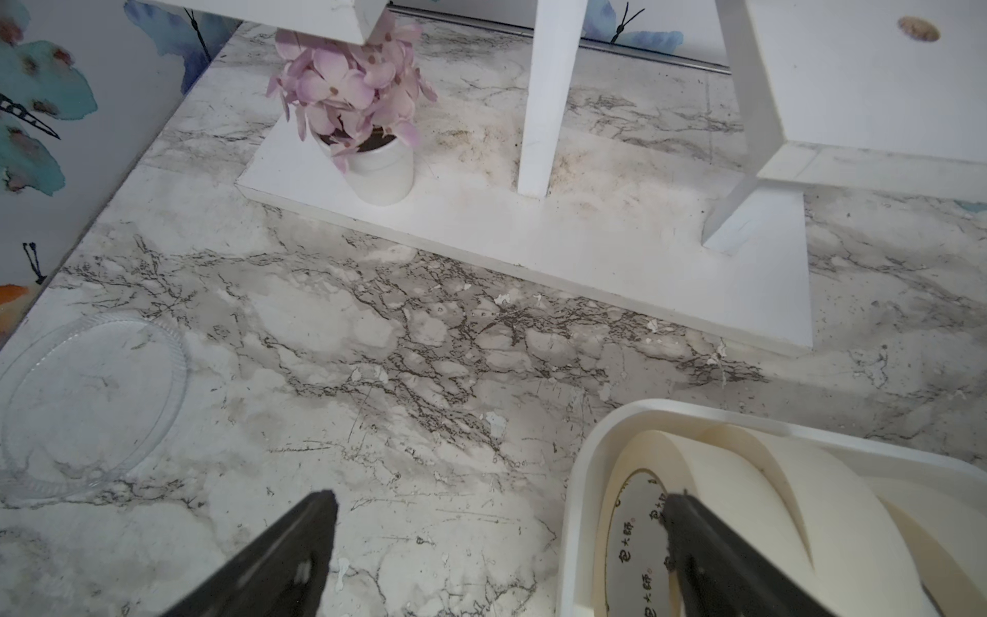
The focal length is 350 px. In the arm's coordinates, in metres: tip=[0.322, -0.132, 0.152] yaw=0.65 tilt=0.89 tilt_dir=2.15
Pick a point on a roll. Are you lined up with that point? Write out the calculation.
Roll: pixel (865, 570)
Where the gripper would land if lowered vertically: (480, 493)
Gap right in the image ≈ 0.123 m
Gap up in the image ≈ -0.020 m
Image right, in the arm's axes = (cos(yaw), sin(yaw)) = (cos(0.65), sin(0.65)) = (0.796, 0.605)
Image up, in the arm's axes = (-sin(yaw), cos(yaw)) = (-0.605, 0.796)
Move = gap right × image right + gap up × image up = 0.123 × (0.796, 0.605) + (-0.020) × (-0.605, 0.796) = (0.110, 0.058) m
Target = tip + move = (0.322, -0.132) + (0.110, 0.058) = (0.432, -0.074) m
Length of the move = √(0.110² + 0.058²) = 0.124 m
Lined up (within 0.02 m)? 0.124 ≥ 0.02, so no
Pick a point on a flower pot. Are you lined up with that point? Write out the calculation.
Flower pot: pixel (378, 176)
Where the gripper would land if lowered vertically: (480, 493)
Gap right in the image ≈ -0.078 m
Gap up in the image ≈ 0.191 m
Image right, in the arm's axes = (cos(yaw), sin(yaw)) = (cos(0.65), sin(0.65)) = (0.796, 0.605)
Image up, in the arm's axes = (-sin(yaw), cos(yaw)) = (-0.605, 0.796)
Move = gap right × image right + gap up × image up = -0.078 × (0.796, 0.605) + 0.191 × (-0.605, 0.796) = (-0.178, 0.105) m
Target = tip + move = (0.322, -0.132) + (-0.178, 0.105) = (0.144, -0.027) m
Length of the move = √((-0.178)² + 0.105²) = 0.207 m
Lined up (within 0.02 m)? 0.207 ≥ 0.02, so no
